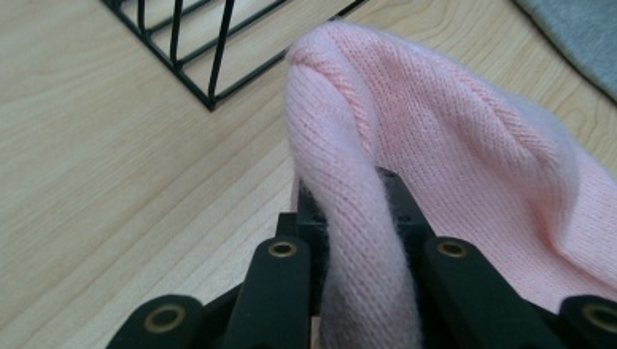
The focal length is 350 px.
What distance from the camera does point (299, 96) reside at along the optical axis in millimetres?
95

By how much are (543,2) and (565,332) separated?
0.234m

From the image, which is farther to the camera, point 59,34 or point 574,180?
point 59,34

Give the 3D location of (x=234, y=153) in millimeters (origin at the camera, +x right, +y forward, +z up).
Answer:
(-36, 171, 10)

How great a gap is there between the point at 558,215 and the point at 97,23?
255 mm

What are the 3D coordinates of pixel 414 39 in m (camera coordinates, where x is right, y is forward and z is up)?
(0.064, 0.207, 0.081)

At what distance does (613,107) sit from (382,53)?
168 mm

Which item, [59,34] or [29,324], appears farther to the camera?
[59,34]

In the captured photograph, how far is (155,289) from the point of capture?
144 millimetres

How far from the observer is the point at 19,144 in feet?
0.551

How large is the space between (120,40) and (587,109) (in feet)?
0.876

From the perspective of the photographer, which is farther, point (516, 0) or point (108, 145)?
point (516, 0)

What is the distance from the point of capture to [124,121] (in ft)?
0.576

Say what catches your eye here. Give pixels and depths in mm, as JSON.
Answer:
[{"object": "pink hat", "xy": [452, 144], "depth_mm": 131}]

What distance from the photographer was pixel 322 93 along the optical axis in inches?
3.75

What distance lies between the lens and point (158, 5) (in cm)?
20.8

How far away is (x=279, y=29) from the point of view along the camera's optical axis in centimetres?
20.5

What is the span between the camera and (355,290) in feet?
0.241
